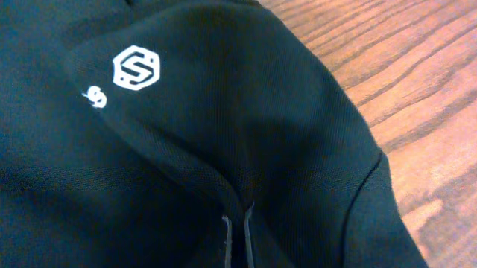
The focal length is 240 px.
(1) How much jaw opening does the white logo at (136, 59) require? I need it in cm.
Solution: 2.2
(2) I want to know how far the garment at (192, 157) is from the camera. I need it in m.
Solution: 0.108
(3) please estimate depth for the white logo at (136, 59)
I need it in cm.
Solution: 11.9
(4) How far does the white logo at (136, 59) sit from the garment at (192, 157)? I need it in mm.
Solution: 57
